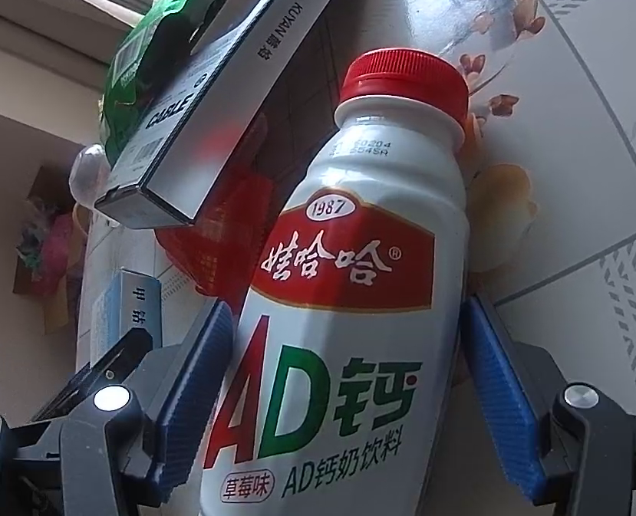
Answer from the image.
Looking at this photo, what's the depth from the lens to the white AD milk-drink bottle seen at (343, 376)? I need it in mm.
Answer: 98 millimeters
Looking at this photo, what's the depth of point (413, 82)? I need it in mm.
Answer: 121 millimeters
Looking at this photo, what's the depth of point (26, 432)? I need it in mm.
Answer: 80 millimeters
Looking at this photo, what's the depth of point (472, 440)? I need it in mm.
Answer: 125 millimeters
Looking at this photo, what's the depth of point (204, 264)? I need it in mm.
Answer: 212 millimeters
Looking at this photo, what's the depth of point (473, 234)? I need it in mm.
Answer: 138 millimeters
